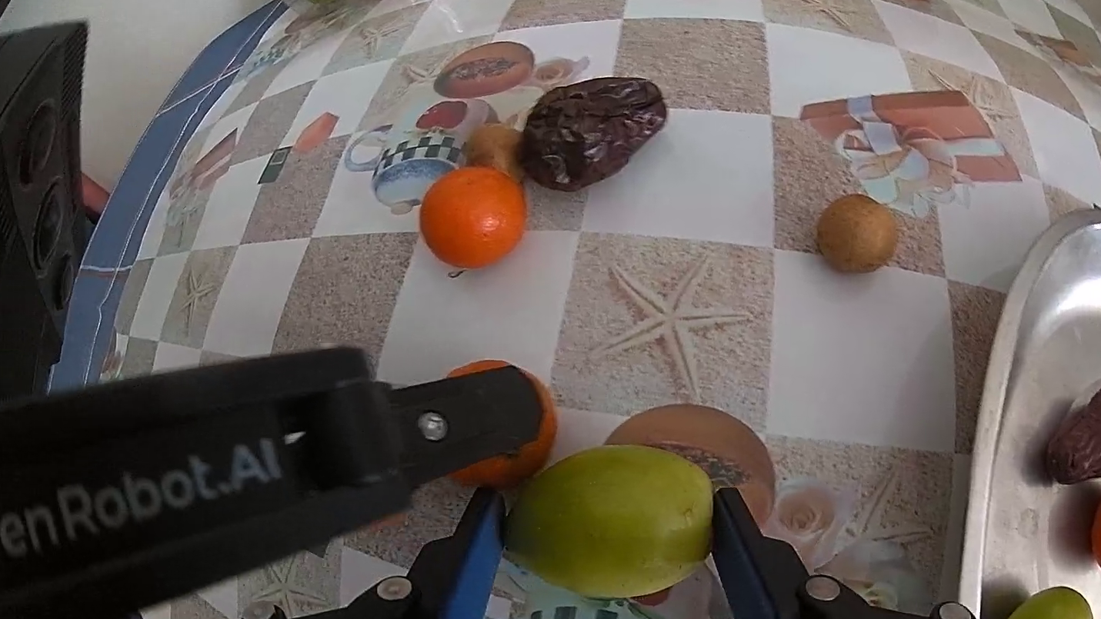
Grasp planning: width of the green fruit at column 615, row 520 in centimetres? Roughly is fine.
5 cm
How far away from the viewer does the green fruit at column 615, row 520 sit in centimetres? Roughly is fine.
10 cm
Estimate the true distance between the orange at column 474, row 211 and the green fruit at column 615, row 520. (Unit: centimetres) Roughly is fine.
10 cm
